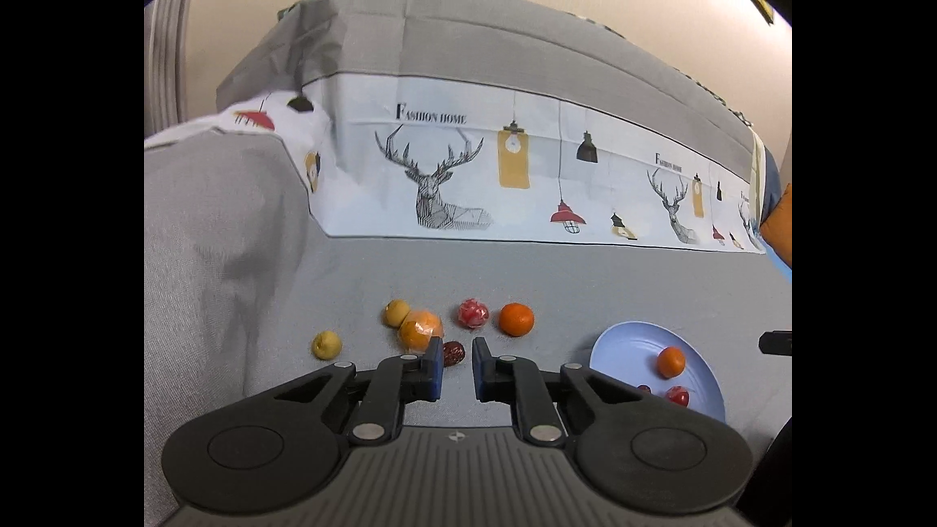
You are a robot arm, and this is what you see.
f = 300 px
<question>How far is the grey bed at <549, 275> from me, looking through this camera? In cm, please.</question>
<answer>41.1 cm</answer>
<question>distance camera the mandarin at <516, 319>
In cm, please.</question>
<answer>30.8 cm</answer>
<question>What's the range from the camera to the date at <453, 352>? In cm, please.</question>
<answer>26.6 cm</answer>
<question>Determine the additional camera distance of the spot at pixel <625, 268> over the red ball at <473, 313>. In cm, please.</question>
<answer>15.8 cm</answer>
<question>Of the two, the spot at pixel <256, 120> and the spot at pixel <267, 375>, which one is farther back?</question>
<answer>The spot at pixel <256, 120></answer>
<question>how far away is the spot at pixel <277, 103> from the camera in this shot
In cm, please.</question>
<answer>35.9 cm</answer>
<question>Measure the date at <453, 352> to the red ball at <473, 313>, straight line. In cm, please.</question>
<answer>5.2 cm</answer>
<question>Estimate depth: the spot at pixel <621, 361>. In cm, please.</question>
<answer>29.4 cm</answer>
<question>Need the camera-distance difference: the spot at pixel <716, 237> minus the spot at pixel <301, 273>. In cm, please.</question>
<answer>35.4 cm</answer>
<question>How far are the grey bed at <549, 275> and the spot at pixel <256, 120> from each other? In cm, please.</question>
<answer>45.3 cm</answer>
